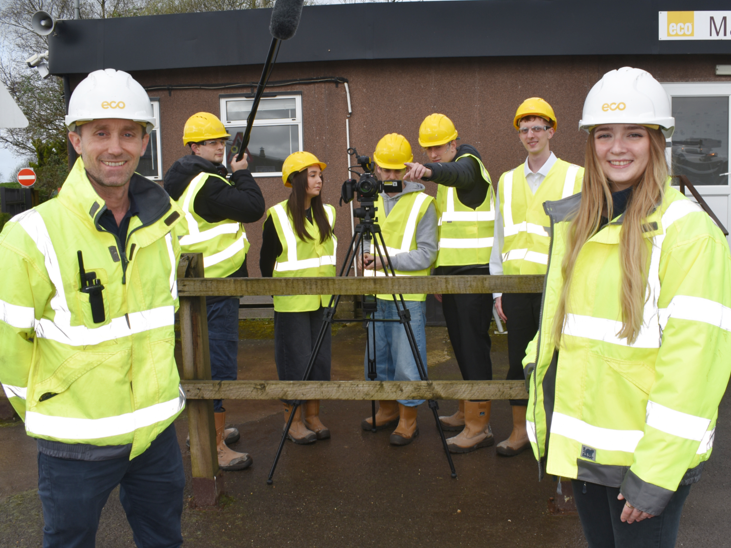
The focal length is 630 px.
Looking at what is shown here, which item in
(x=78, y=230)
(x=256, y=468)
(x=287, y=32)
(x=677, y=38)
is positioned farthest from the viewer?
(x=677, y=38)

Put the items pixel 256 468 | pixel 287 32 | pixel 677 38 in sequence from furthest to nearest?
1. pixel 677 38
2. pixel 256 468
3. pixel 287 32

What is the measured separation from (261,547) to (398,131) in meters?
6.76

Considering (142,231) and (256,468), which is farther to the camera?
(256,468)

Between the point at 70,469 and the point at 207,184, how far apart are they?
2365mm

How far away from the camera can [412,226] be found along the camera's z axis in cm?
442

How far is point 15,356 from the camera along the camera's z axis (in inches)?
76.6

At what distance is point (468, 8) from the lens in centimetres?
822

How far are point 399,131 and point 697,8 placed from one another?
159 inches

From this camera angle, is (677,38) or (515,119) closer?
(515,119)

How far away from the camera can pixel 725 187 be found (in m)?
8.61

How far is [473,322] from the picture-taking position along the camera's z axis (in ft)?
14.2

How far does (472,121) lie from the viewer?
344 inches

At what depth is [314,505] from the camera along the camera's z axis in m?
3.47

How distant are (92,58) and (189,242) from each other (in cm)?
599

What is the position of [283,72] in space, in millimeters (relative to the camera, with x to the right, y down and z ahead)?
(-1149, -2811, 8860)

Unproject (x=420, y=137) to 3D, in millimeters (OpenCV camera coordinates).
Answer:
(395, -977, 4570)

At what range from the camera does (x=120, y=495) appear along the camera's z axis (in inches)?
89.2

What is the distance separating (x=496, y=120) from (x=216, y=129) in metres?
5.38

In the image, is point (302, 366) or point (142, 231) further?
point (302, 366)

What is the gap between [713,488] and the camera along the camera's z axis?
3647 mm

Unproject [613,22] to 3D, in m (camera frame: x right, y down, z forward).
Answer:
(3.15, -3.21, 8.18)

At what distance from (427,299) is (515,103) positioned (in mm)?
2939
